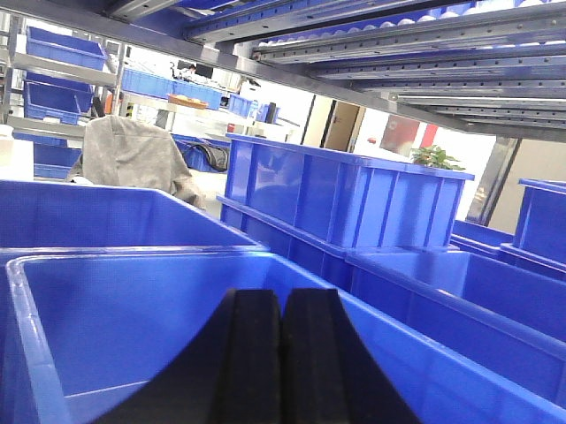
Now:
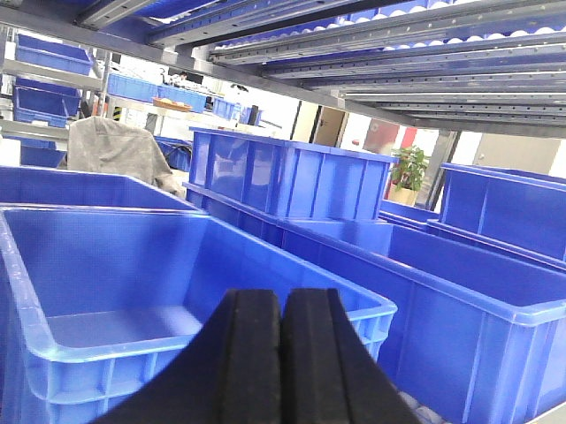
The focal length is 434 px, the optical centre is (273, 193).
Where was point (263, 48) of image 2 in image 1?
[325, 44]
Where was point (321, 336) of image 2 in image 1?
on the gripper
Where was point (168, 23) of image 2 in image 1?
[211, 15]
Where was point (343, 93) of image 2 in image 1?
[395, 95]
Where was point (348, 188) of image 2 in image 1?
[420, 211]
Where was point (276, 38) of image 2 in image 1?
[344, 33]
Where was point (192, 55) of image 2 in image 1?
[234, 52]
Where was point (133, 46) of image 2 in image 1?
[168, 41]
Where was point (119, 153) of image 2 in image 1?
[137, 154]
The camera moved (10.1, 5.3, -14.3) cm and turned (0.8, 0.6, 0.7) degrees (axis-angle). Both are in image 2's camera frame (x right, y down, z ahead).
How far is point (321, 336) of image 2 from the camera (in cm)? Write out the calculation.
In image 1: it moves with the camera, so can't triangulate
Estimated depth ~ 9.4 cm
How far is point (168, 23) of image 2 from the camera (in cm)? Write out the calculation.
In image 1: (211, 15)
Lens distortion: small
With the camera's turn undone = (211, 15) rotated by (-0.8, -0.6, -0.7) degrees = (205, 23)
Disparity in x = 205 - 168 = 37 px
Pixels from centre = 205 - 273 = -68 px
Depth = (focal length * move right - pixels from centre * move ahead) / disparity = (434 * 10.1 - (-68) * (-14.3)) / 37 = (4383.4 - 972.4) / 37 = 3411 / 37 = 92.2 cm
